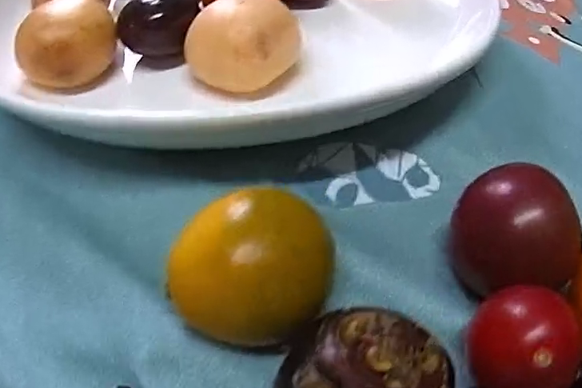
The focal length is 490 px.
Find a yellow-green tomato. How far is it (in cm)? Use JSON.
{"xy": [252, 264], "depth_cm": 10.8}
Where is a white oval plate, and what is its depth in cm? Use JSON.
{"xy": [377, 67], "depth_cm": 19.4}
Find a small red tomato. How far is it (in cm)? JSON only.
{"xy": [524, 345], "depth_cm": 10.0}
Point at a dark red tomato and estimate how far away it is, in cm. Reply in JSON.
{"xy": [518, 227], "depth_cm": 11.6}
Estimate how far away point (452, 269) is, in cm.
14.4
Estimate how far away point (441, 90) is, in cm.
19.6
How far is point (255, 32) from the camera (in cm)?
16.1
